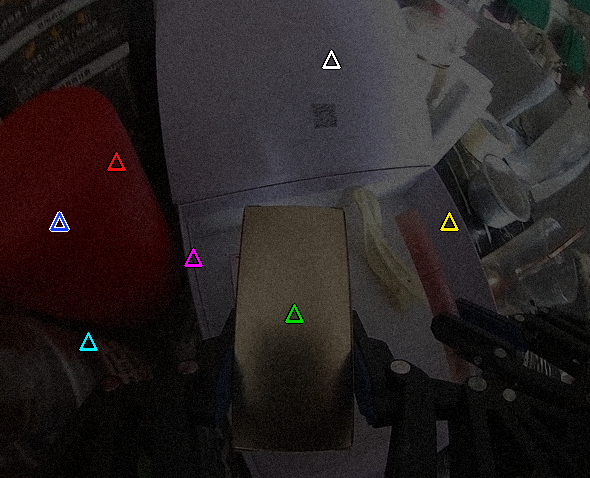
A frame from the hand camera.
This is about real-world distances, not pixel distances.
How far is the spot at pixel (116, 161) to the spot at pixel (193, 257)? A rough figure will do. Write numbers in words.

Ninety-three millimetres.

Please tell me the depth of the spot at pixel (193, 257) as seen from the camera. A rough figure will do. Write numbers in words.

One hundred sixty-six millimetres.

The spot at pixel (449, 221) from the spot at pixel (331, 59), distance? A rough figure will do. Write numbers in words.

One hundred seventy-four millimetres.

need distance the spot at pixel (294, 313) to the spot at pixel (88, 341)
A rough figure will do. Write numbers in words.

One hundred sixteen millimetres.

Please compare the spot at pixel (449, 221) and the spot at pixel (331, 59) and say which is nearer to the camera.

The spot at pixel (331, 59).

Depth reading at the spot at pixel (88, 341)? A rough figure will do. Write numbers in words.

One hundred six millimetres.

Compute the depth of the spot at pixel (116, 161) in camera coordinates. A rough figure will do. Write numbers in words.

Eighty-three millimetres.

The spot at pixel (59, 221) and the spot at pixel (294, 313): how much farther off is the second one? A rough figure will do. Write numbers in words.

Thirty-three millimetres.

